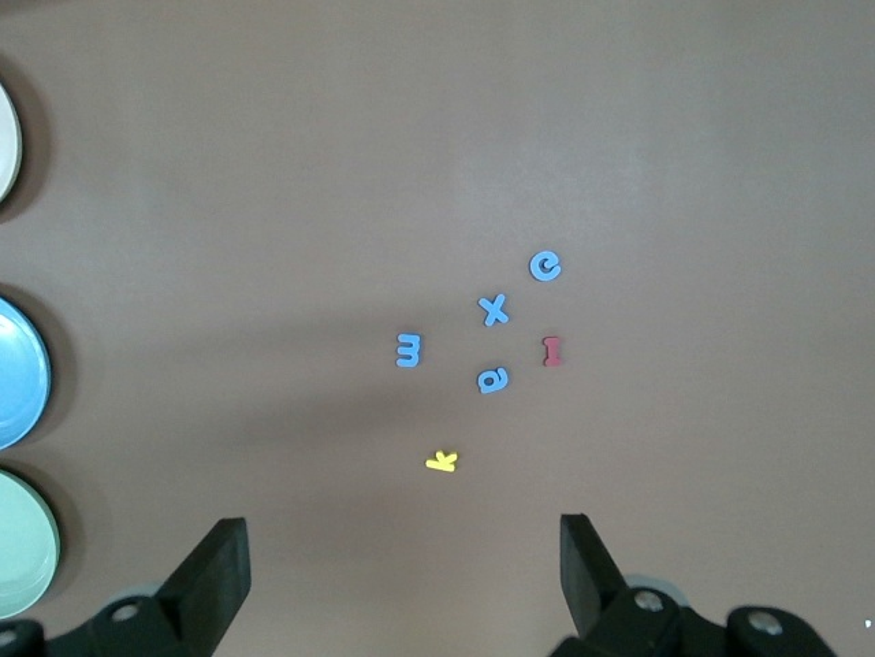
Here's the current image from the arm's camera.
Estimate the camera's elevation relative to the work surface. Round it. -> 23 in
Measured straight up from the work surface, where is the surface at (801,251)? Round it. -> 0 in
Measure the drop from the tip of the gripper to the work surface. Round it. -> 17 in
